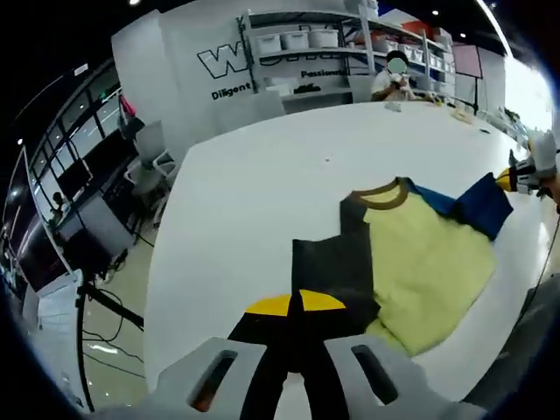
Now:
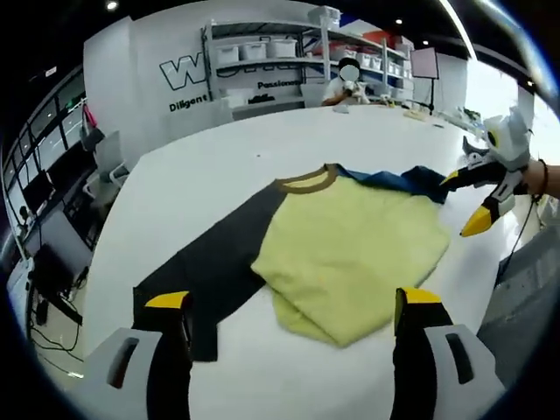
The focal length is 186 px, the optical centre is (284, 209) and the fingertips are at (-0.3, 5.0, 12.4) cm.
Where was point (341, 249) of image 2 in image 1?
[417, 271]
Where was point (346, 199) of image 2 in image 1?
[418, 217]
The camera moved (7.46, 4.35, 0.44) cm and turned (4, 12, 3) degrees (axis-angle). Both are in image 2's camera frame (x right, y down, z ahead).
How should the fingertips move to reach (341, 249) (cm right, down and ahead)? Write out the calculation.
Same point in image 1: (417, 271)
Lens distortion: too large to triangulate
Depth by eye ~ 22.8 cm
Right of the camera ~ 7.4 cm
Down from the camera ~ 5.2 cm
Offset = (right, down, depth) - fingertips = (7.4, 5.2, 22.8) - (-0.3, 5.0, 12.4) = (7.7, 0.2, 10.4) cm
Between the fingers? no
